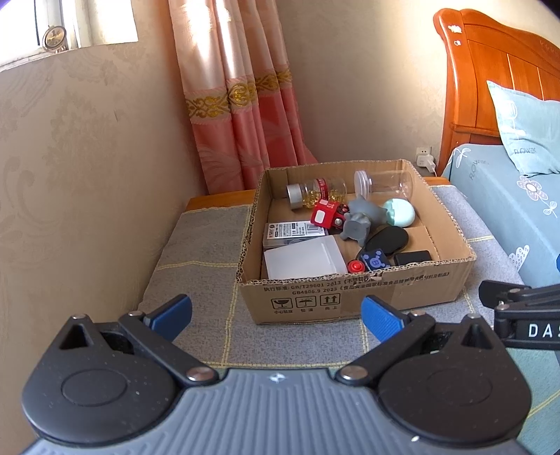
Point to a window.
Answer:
(87, 21)

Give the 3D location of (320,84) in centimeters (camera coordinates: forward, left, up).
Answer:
(93.7, -17.9, 61.9)

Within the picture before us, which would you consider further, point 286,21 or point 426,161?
point 426,161

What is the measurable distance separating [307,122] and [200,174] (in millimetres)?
629

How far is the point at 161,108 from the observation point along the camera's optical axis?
42.6cm

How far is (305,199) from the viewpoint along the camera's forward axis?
39.9 cm

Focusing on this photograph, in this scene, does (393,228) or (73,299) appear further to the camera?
(393,228)

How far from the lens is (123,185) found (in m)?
0.33

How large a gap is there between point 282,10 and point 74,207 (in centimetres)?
101.6

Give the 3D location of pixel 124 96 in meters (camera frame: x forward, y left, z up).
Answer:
(0.314, 0.238, 0.216)

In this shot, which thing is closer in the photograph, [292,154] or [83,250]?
[83,250]

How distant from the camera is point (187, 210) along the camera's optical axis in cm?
50.1

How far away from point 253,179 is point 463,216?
1.525ft

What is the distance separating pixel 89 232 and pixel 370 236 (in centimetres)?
36.2

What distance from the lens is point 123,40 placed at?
0.916ft

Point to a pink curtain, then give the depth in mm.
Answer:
(238, 104), 492 mm

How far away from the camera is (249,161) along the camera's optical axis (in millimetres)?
583

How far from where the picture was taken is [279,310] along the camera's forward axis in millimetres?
263

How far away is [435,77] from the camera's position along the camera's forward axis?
84.2 centimetres
